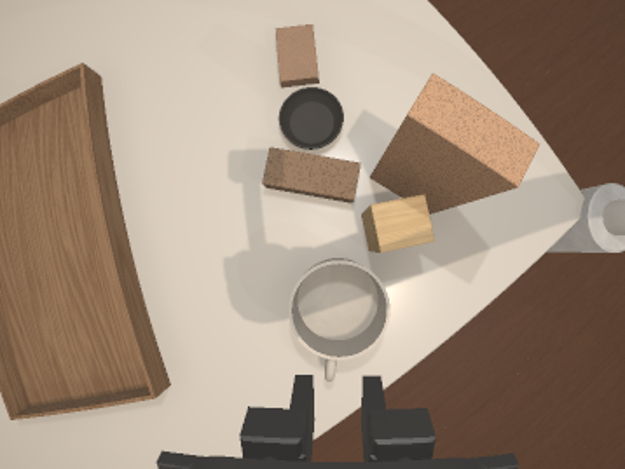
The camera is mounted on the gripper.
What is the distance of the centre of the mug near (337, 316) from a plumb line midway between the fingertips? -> 1 cm.
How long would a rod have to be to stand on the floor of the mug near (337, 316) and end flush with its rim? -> 7 cm.
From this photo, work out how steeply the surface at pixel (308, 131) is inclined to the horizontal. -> 1°.
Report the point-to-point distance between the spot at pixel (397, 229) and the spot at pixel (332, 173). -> 11 cm.
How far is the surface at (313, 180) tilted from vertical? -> 90°.
